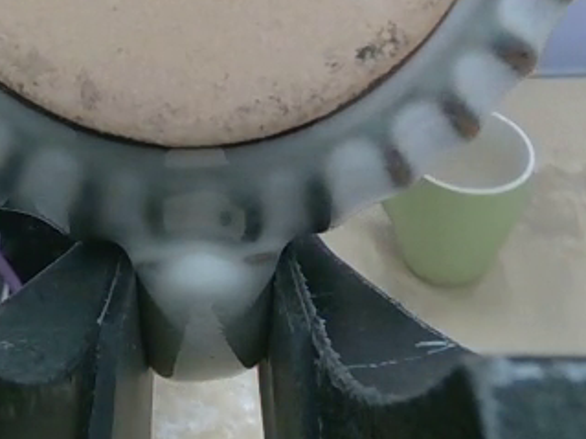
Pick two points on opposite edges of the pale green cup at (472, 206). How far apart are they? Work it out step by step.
True span ≈ 10.9 cm
Opposite edges: (404, 262), (533, 158)
Apparent span = √((533 - 404)² + (262 - 158)²) = 166 px
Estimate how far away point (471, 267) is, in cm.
51.6
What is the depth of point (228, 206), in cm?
9.0
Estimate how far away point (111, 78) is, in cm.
8.1
